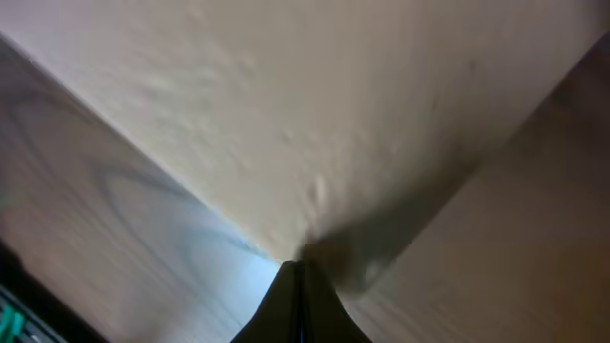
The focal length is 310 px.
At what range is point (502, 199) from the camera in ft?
0.603

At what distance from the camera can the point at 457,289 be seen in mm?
202

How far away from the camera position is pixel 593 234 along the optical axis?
0.573ft

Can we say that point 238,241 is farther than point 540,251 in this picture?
Yes

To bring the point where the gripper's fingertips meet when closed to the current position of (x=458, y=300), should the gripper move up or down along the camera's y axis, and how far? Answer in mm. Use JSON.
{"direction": "down", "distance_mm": 52}

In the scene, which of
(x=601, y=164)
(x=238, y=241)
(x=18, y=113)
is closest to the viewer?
(x=601, y=164)

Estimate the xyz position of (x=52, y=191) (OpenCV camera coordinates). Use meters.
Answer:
(-0.235, 0.020, 0.288)

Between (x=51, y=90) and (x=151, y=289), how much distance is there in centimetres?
19.4

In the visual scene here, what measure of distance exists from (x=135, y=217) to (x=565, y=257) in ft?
1.022

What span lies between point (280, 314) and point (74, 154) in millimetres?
289

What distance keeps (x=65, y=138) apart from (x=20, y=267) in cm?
16.9

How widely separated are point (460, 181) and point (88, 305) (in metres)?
0.358

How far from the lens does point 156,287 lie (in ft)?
0.905

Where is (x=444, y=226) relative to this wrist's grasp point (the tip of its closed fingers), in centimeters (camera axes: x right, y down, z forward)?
(9.1, 0.1, 10.1)

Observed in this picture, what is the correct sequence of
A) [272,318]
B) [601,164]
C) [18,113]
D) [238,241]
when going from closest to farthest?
[272,318]
[601,164]
[238,241]
[18,113]

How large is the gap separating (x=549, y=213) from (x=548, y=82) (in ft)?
0.246

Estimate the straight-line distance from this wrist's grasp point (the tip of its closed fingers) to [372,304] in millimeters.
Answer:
149

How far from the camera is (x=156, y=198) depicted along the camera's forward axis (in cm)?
25.5

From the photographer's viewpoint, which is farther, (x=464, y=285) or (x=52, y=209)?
(x=52, y=209)

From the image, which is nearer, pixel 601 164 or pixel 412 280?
pixel 601 164

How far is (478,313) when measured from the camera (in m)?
0.202

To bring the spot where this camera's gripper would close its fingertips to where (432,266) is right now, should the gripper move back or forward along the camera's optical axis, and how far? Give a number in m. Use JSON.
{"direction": "forward", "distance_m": 0.109}

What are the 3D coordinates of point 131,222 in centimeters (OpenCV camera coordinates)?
(-14.9, 4.6, 26.8)

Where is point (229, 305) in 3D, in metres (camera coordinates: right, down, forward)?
(-0.061, 0.113, 0.257)

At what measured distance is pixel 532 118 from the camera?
0.171 m

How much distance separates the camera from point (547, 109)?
0.168 meters

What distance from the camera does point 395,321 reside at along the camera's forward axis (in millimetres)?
219
